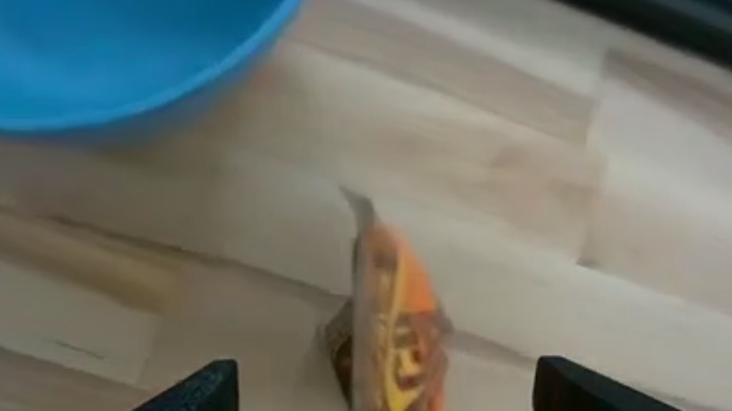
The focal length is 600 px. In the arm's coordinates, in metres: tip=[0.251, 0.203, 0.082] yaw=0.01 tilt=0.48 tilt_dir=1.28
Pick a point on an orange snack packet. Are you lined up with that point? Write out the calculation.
Orange snack packet: at (393, 374)
Going straight down, the gripper lands at: (384, 380)
Error right in the picture: about 0.002 m
Error up in the picture: about 0.001 m
Picture right, in the arm's axes = (cos(yaw), sin(yaw)) = (cos(0.01), sin(0.01)) = (1.000, 0.010)
Picture up, in the arm's axes = (-sin(yaw), cos(yaw)) = (-0.010, 1.000)
Move = error right * picture right + error up * picture up = 0.002 * (1.000, 0.010) + 0.001 * (-0.010, 1.000) = (0.002, 0.001) m
Goal = tip + move = (0.251, 0.203) + (0.002, 0.001) = (0.253, 0.204) m
Length of the move = sqrt(0.002^2 + 0.001^2) = 0.002 m
Lined up (within 0.02 m)? 0.002 < 0.02, so yes
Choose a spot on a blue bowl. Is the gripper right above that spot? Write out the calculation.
Blue bowl: at (34, 23)
Going straight down, the gripper lands at: (384, 380)
Error right in the picture: about -0.099 m
Error up in the picture: about 0.115 m
Picture right, in the arm's axes = (cos(yaw), sin(yaw)) = (cos(0.01), sin(0.01)) = (1.000, 0.010)
Picture up, in the arm's axes = (-sin(yaw), cos(yaw)) = (-0.010, 1.000)
Move = error right * picture right + error up * picture up = -0.099 * (1.000, 0.010) + 0.115 * (-0.010, 1.000) = (-0.100, 0.114) m
Goal = tip + move = (0.251, 0.203) + (-0.100, 0.114) = (0.151, 0.317) m
Length of the move = sqrt((-0.100)^2 + 0.114^2) = 0.152 m
Lined up (within 0.02 m)? 0.152 >= 0.02, so no
